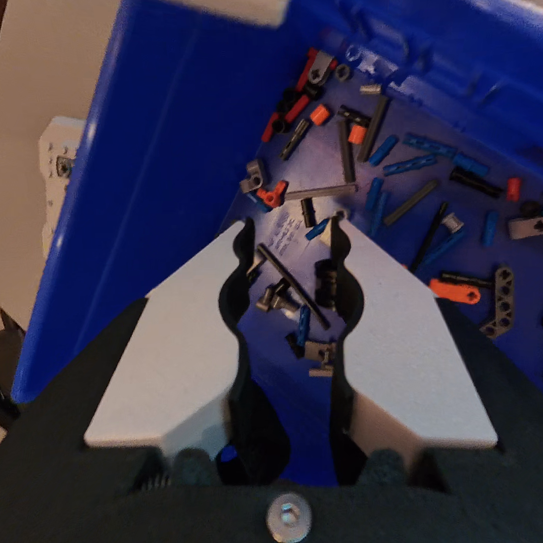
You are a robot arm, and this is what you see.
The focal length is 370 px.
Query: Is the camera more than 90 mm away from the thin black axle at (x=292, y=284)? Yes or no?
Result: Yes.
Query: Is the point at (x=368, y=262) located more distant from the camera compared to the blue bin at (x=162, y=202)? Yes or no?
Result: No.
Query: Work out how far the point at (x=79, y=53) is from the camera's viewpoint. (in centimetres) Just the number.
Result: 24.0
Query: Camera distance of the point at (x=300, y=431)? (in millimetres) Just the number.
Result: 226
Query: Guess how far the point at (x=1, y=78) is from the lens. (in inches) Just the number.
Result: 10.7
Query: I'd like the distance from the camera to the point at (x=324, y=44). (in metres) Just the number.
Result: 0.162
